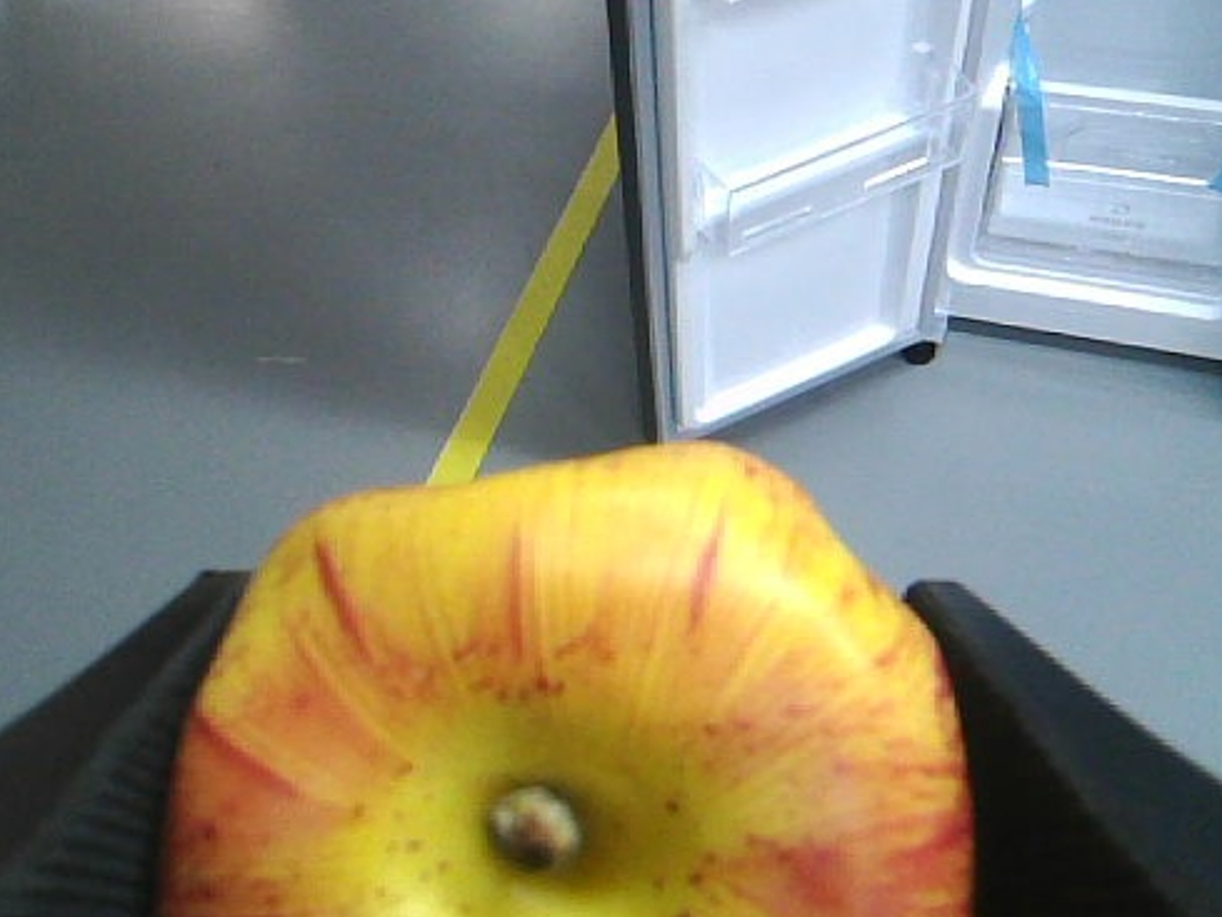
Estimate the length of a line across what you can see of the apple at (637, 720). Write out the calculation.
True size ≈ 5.7 cm
Opposite edges: (188, 720), (955, 720)
Size in pixels = 955 − 188 = 767 px
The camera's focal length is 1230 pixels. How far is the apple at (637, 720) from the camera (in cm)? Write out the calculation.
Depth = focal length × true size / size in pixels = 1230 × 5.7 / 767 = 9.1 cm
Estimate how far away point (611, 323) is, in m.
1.670
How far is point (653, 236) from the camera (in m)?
1.194
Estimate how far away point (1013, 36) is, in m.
1.349
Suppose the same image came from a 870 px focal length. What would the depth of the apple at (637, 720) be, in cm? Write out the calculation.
Depth = focal length × true size / size in pixels = 870 × 5.7 / 767 = 6.5 cm
